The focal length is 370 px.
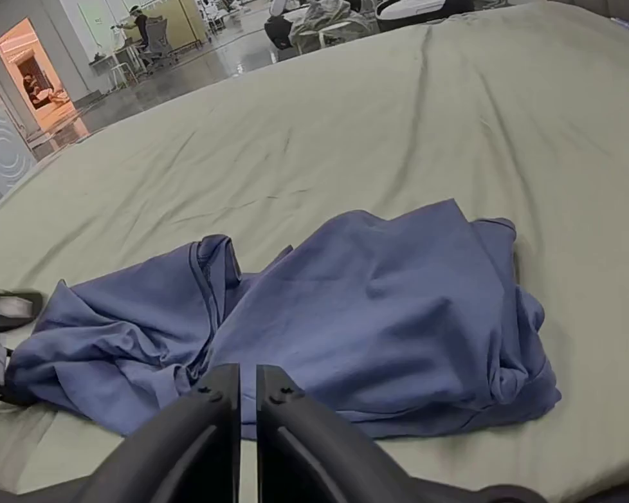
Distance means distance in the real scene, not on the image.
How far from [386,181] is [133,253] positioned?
1.006ft

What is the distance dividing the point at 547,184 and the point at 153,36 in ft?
23.982

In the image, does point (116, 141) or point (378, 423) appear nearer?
point (378, 423)

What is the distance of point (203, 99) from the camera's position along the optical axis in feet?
3.023

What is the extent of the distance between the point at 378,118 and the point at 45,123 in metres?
8.543

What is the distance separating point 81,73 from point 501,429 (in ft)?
26.501

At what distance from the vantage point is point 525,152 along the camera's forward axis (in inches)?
13.91

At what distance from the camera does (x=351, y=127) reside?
50.5 centimetres

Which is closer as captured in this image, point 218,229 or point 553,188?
point 553,188

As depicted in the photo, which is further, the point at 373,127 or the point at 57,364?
the point at 373,127

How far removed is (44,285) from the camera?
15.86 inches

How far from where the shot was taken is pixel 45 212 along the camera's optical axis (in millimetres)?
625

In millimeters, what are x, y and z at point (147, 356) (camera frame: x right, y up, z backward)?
(-122, -82, -250)

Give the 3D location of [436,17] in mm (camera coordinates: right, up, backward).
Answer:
(892, 1519, -2071)

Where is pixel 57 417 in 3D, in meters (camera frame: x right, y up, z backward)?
(-0.211, -0.152, -0.242)

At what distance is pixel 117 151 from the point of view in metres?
0.791

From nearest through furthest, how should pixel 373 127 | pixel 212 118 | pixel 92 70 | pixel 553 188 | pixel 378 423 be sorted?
pixel 378 423
pixel 553 188
pixel 373 127
pixel 212 118
pixel 92 70

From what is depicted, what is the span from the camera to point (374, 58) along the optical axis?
0.765 metres

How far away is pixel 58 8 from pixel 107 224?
25.063ft

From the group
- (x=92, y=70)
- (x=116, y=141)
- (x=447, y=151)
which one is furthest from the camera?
(x=92, y=70)

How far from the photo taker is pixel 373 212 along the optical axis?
34.9 cm

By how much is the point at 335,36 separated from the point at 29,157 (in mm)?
2649

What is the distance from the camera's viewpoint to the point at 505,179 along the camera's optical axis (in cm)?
33.2
